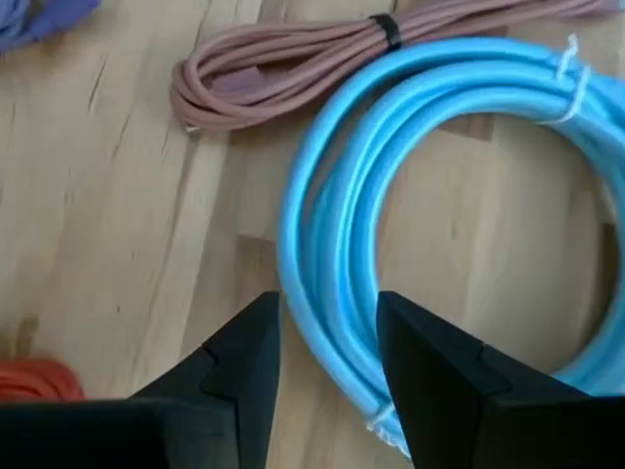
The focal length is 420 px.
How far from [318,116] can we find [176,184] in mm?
49

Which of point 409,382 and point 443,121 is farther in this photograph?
point 443,121

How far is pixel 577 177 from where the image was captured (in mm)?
151

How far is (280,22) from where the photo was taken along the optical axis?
14.3 cm

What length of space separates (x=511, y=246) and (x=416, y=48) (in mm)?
72

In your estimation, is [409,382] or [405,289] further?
[405,289]

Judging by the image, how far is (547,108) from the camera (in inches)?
5.32

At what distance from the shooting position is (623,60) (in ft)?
0.523

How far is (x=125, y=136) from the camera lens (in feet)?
0.432

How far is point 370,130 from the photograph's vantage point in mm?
124

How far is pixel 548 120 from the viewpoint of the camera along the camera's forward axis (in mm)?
139

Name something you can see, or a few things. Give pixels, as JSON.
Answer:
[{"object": "glossy blue plastic-sheathed cable", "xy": [482, 207]}]

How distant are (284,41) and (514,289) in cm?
11.2

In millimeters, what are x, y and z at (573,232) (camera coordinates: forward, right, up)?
(149, 90, 1)

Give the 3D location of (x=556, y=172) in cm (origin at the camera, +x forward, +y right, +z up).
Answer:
(15.1, 8.5, 2.2)

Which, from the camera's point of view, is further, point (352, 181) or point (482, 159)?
point (482, 159)

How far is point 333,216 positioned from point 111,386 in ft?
0.274

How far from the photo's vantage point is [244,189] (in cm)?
13.5
